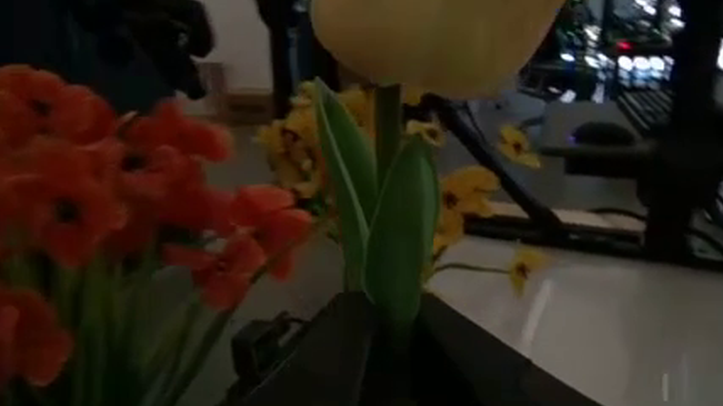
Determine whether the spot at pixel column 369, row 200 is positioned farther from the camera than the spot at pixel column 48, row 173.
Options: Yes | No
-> No
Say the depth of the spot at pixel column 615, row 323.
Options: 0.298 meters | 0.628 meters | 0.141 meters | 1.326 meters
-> 0.628 meters
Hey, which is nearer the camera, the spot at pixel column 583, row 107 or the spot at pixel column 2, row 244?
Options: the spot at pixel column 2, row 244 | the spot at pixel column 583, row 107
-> the spot at pixel column 2, row 244
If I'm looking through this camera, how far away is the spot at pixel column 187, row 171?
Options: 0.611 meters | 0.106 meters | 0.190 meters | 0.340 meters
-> 0.190 meters
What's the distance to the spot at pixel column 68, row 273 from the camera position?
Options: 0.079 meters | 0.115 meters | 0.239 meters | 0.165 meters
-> 0.165 meters
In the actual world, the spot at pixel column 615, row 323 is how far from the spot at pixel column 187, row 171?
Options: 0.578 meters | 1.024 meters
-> 0.578 meters
